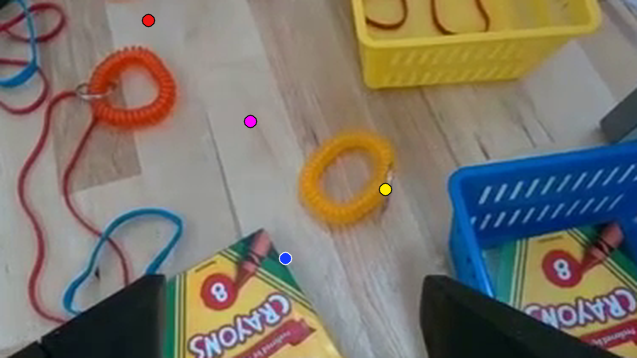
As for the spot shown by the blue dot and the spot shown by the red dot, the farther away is the spot shown by the red dot.
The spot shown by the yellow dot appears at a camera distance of 29.2 cm.
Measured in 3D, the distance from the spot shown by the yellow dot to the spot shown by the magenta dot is 8.5 cm.
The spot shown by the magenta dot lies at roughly 31.4 cm from the camera.
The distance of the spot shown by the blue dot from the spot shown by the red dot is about 17.8 cm.
